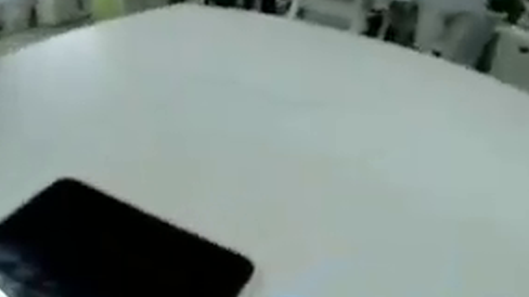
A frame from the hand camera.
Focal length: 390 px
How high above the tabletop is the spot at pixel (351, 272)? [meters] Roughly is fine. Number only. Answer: 0.00
